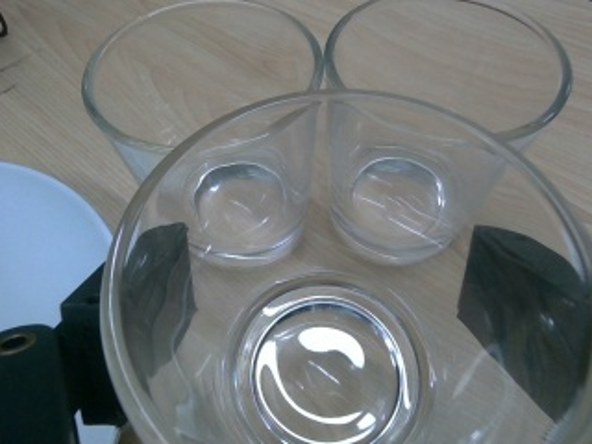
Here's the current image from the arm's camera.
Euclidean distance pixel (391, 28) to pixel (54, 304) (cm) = 16.9
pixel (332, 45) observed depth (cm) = 12.7
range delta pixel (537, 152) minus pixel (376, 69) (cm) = 5.8
